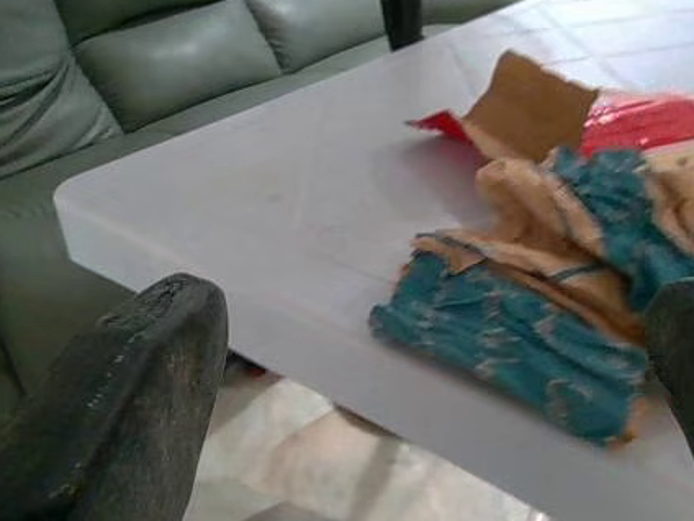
Q: Quick one: depth of the teal wrapper at (513, 336)?
A: 20 centimeters
Q: Need depth of the spot at (156, 389) from the camera.
A: 7 centimeters
Q: Quick one: the spot at (5, 264) or the spot at (157, 167), which is farther out from the camera?
A: the spot at (5, 264)
Q: As seen in the photo, which lies farther from the camera: the spot at (459, 508) or the spot at (627, 217)?
A: the spot at (459, 508)
Q: Is the spot at (531, 63) nearer to the point the photo was taken from than the spot at (380, 379)? Write 1 for yes and 0 for no.
A: 0
Q: distance from the spot at (627, 217) to the teal wrapper at (513, 336)?
A: 6 centimeters
Q: how far apart the spot at (157, 167) and the spot at (156, 389)
A: 34 centimeters
Q: Find the real distance, not the image one, between the spot at (5, 264) and the spot at (459, 508).
A: 73 centimeters
